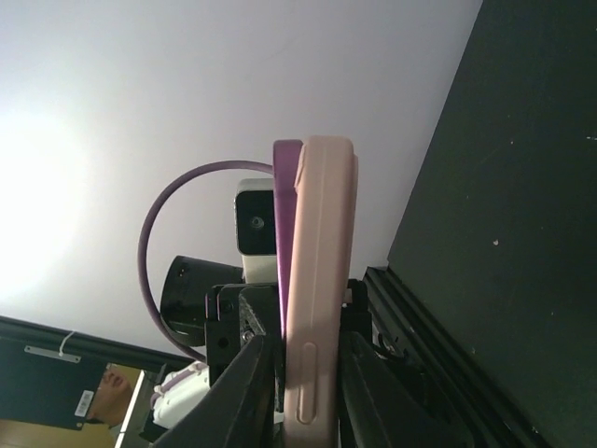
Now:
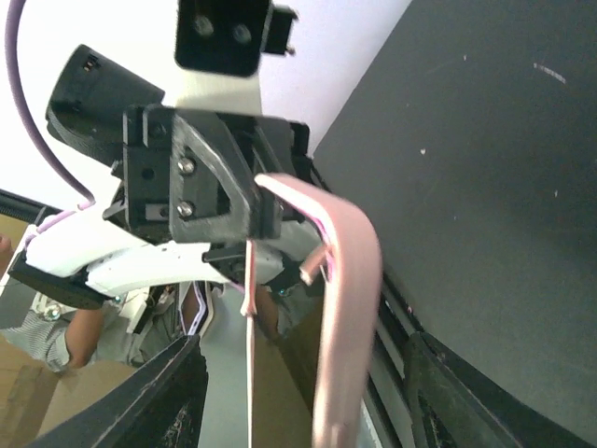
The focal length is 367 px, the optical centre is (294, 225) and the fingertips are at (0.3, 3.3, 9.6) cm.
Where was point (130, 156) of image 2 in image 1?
[208, 329]
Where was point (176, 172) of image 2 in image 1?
[242, 342]
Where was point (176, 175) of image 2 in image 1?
[242, 344]
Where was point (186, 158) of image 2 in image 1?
[248, 330]
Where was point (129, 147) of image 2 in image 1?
[208, 322]
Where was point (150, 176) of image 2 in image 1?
[225, 345]
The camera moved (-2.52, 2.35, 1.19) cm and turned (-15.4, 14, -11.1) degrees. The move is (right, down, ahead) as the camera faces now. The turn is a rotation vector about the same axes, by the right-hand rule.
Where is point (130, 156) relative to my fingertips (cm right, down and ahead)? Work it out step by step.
In image 1: (208, 329)
Lens distortion: small
Corrected for the turn = (208, 329) rotated by (15.4, -14, 11.1) degrees = (100, 204)
Shift in y = 204 - 156 = 48 px
Pixels from centre = 204 - 225 = -21 px
Depth = (focal length * move down - pixels from centre * move ahead) / shift = (367 * 2.35 - (-21) * 1.19) / 48 = (862.45 - (-24.99)) / 48 = 887.44 / 48 = 18.5 cm
Right of the camera = (x - centre x) * depth / focal length = (130 - 294) * 18.5 / 367 = -8.3 cm
Down from the camera = (y - centre y) * depth / focal length = (156 - 225) * 18.5 / 367 = -3.5 cm
Offset = (right, down, depth) - fingertips = (-8.3, -3.5, 18.5) - (0.3, 3.3, 9.6) = (-8.6, -6.8, 8.9) cm
Is that point where the fingertips would close? no
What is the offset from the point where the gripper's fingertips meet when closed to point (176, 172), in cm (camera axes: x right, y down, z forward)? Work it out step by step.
In image 1: (242, 342)
Lens distortion: small
Corrected for the turn = (242, 342) rotated by (15.4, -14, 11.1) degrees = (137, 223)
Shift in y = 223 - 172 = 51 px
Pixels from centre = 223 - 225 = -2 px
Depth = (focal length * move down - pixels from centre * move ahead) / shift = (367 * 2.35 - (-2) * 1.19) / 51 = (862.45 - (-2.38)) / 51 = 864.83 / 51 = 17.0 cm
Right of the camera = (x - centre x) * depth / focal length = (176 - 294) * 17.0 / 367 = -5.5 cm
Down from the camera = (y - centre y) * depth / focal length = (172 - 225) * 17.0 / 367 = -2.5 cm
Offset = (right, down, depth) - fingertips = (-5.5, -2.5, 17.0) - (0.3, 3.3, 9.6) = (-5.8, -5.8, 7.4) cm
Is that point where the fingertips would close? no
